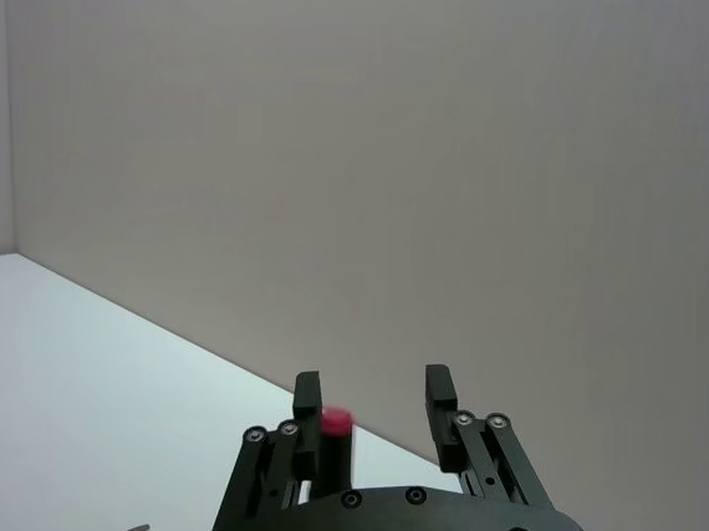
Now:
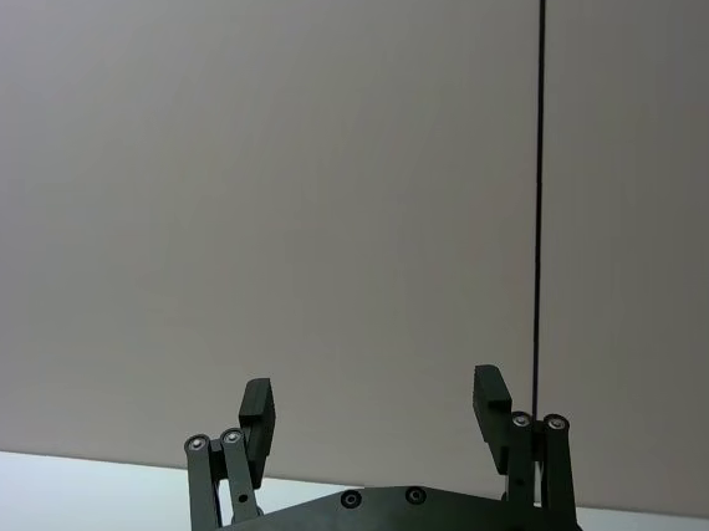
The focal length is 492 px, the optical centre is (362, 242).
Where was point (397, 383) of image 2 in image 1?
[663, 410]
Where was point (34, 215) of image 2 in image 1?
[281, 93]
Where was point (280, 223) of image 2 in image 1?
[573, 154]
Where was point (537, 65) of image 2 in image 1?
out of view
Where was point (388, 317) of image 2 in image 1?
[687, 317]
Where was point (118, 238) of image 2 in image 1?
[362, 134]
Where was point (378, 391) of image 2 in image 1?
[629, 411]
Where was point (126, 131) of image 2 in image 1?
[415, 10]
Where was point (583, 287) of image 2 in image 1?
out of view
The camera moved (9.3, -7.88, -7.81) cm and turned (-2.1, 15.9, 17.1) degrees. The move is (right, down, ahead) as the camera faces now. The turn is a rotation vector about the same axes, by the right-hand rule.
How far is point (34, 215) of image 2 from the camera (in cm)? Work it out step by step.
Match in image 1: (281, 93)
Lens distortion: small
Without the rotation = (281, 93) rotated by (2.1, -15.9, -17.1) degrees = (80, 112)
Disparity in y = 112 − 215 = -103 px
Pixels from centre = 112 − 242 = -130 px
Depth = (focal length × move down − pixels from centre × move ahead) / disparity = (492 × (-7.88) − (-130) × (-7.81)) / (-103) = (-3876.96 − 1015.3) / (-103) = -4892.26 / (-103) = 47.5 cm
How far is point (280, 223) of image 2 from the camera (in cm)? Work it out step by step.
Match in image 1: (573, 154)
Lens distortion: small
Without the rotation = (573, 154) rotated by (2.1, -15.9, -17.1) degrees = (393, 106)
Disparity in y = 106 − 223 = -117 px
Pixels from centre = 106 − 242 = -136 px
Depth = (focal length × move down − pixels from centre × move ahead) / disparity = (492 × (-7.88) − (-136) × (-7.81)) / (-117) = (-3876.96 − 1062.16) / (-117) = -4939.12 / (-117) = 42.2 cm
